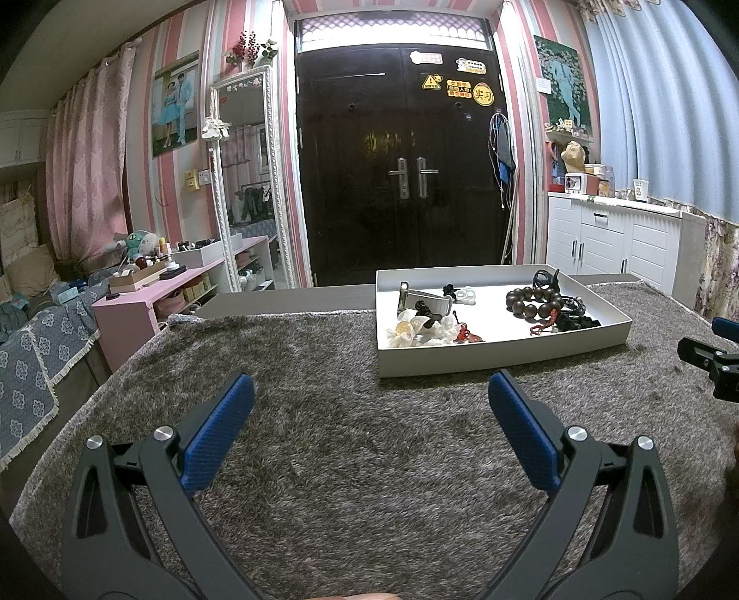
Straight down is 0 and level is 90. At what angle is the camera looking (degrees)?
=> 68
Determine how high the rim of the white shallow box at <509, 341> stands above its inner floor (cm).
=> 3.1
